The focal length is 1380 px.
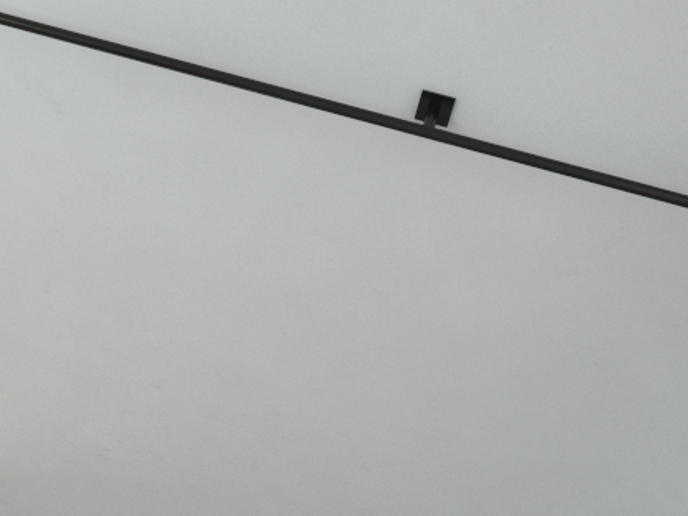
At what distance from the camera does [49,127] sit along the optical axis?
5.13 metres

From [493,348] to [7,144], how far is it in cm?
202

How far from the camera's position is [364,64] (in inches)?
186

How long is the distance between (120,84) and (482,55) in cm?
130

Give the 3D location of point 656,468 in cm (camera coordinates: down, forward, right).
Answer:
(83, 558, 122)

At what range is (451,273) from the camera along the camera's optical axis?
5.19 meters

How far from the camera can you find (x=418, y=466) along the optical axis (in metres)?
5.83

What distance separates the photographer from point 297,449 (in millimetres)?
5909

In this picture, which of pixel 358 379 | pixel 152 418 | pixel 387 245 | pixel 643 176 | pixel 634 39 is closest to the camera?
pixel 634 39

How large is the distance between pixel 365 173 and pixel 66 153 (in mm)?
1146

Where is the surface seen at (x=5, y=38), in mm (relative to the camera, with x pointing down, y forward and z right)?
(-795, 4922, -1219)

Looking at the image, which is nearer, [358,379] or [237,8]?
[237,8]

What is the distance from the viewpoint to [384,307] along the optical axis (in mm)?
5349

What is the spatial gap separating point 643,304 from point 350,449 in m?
1.43

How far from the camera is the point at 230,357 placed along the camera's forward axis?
5.66 metres

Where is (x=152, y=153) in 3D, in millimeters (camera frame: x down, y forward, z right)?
(-389, 5112, -713)

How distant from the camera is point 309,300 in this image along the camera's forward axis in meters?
5.39

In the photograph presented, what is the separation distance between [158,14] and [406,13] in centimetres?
86

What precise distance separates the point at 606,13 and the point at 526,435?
1.87m

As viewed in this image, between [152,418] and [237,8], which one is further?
[152,418]

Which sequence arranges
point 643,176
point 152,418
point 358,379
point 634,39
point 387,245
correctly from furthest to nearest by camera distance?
1. point 152,418
2. point 358,379
3. point 387,245
4. point 643,176
5. point 634,39

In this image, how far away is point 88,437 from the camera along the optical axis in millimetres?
6114

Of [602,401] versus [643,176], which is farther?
[602,401]
